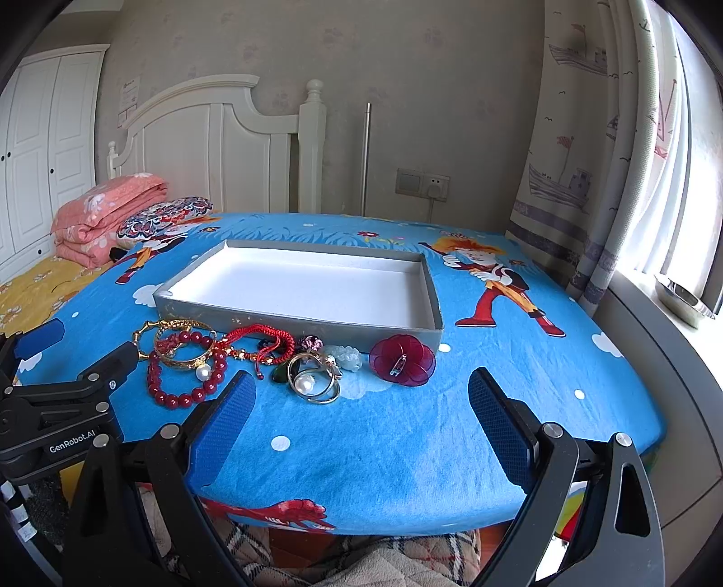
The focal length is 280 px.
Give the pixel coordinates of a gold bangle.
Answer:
[187, 364]

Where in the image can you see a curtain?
(587, 158)

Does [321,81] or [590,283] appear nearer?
[590,283]

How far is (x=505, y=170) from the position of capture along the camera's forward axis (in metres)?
0.75

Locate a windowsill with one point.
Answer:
(668, 325)

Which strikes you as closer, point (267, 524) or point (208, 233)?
point (267, 524)

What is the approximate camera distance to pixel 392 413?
185 millimetres

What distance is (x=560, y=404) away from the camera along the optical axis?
18.5cm

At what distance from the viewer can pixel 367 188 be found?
2.938ft

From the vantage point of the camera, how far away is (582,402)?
18.3cm

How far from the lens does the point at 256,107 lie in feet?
2.70

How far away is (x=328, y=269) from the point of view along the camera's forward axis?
0.36 meters

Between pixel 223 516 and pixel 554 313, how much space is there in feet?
1.38

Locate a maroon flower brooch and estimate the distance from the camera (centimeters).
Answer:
[401, 359], 19.5 centimeters

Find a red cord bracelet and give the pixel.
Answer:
(262, 337)

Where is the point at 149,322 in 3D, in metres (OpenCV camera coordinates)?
(-0.226, 0.025, 0.230)

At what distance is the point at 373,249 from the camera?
36.4 centimetres

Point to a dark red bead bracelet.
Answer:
[181,398]

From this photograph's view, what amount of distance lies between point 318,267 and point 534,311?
0.29m

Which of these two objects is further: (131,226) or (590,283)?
(131,226)

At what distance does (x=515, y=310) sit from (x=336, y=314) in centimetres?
22.3

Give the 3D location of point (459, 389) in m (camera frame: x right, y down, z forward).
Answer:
(0.077, 0.072, 0.206)

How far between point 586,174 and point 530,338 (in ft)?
1.55
